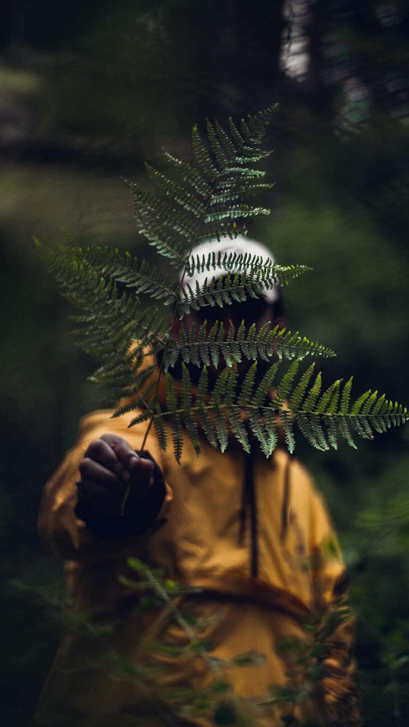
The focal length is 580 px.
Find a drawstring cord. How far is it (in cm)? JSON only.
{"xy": [285, 502], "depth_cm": 136.6}
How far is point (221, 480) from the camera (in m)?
1.273
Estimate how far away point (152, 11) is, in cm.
183.3
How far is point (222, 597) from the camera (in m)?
1.164
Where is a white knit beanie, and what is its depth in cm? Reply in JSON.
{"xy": [229, 250], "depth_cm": 112.0}
